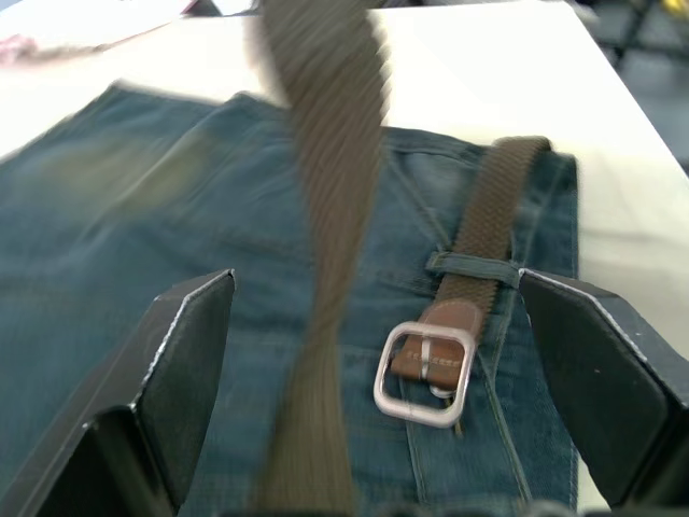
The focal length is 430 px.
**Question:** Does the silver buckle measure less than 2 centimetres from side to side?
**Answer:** no

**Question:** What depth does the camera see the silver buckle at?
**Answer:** 18.5 centimetres

